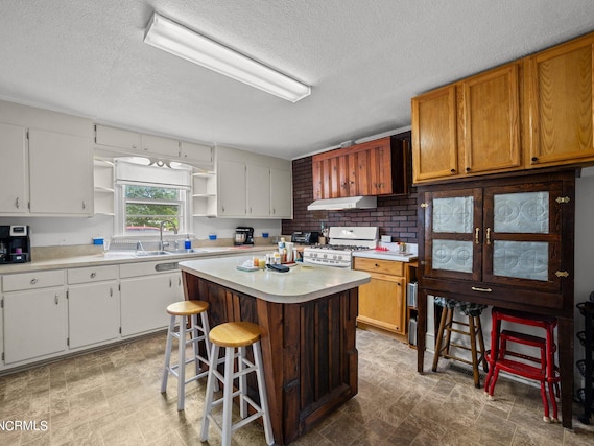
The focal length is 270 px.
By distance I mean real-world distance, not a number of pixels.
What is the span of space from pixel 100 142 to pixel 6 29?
1.58m

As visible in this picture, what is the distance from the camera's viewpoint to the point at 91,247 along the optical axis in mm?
3297

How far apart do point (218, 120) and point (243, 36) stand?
155 centimetres

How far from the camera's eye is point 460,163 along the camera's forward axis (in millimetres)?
2239

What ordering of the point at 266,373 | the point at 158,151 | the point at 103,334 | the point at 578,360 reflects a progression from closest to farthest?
the point at 266,373 → the point at 578,360 → the point at 103,334 → the point at 158,151

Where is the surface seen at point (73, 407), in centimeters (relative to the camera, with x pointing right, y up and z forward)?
(-165, -136, 195)

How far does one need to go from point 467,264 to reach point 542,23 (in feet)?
5.39

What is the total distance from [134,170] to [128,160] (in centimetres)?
24

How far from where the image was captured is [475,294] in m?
2.19

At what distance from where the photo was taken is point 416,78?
235 cm

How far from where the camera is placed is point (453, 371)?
8.18 ft

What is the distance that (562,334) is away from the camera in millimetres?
1864

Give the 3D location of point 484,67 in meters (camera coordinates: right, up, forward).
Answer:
(1.45, 1.21, 2.17)

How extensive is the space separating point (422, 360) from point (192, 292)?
6.95 feet

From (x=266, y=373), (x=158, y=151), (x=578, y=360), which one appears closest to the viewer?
(x=266, y=373)

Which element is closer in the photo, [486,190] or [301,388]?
[301,388]

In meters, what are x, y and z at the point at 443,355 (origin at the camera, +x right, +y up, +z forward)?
(1.33, -1.21, 2.54)

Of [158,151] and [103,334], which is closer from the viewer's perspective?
[103,334]

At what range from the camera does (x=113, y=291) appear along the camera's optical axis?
2912mm

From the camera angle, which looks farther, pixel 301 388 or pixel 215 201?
pixel 215 201

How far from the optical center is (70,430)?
1735mm

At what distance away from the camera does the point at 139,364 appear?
2.58 metres

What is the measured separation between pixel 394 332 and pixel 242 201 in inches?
115
